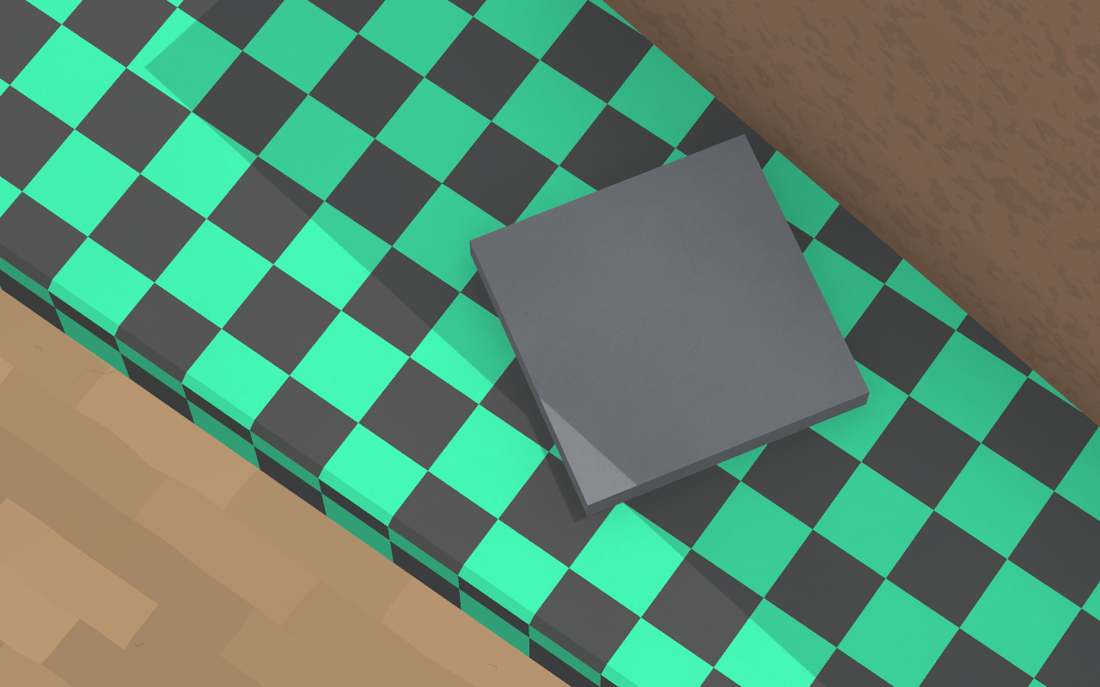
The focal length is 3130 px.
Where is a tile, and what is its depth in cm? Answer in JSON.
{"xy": [668, 324], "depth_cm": 64.0}
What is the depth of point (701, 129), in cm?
66.3
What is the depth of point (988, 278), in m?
0.627
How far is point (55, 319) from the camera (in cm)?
67.1
